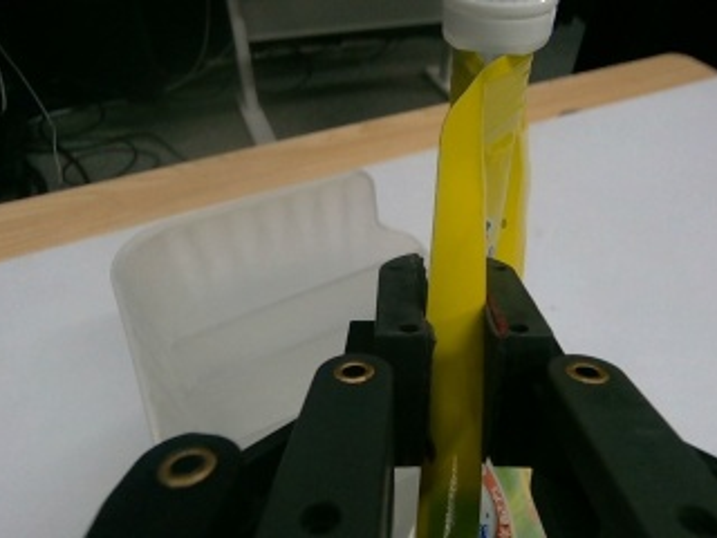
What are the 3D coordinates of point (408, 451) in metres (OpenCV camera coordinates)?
(0.008, 0.030, 0.079)

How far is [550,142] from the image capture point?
0.423 m

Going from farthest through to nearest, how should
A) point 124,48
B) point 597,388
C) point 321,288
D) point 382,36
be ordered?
point 382,36, point 124,48, point 321,288, point 597,388

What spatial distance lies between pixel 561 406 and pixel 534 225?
1.007ft

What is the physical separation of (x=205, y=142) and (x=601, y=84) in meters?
1.254

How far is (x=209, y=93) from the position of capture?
171.6 cm

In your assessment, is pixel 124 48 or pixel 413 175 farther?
pixel 124 48

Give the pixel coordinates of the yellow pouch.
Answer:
[478, 202]

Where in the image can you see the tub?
(245, 303)

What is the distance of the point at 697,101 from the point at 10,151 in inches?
62.45

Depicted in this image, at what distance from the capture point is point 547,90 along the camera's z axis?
1.697 feet

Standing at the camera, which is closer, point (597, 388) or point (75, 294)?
point (597, 388)

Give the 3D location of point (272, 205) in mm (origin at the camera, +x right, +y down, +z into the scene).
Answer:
(-40, -30, 234)

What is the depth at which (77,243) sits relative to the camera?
0.343 m

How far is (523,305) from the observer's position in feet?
0.276

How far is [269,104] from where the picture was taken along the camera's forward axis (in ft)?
5.448

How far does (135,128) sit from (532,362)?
172.0cm

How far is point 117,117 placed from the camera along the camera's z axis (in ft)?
5.290

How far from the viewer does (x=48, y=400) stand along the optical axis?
0.866ft
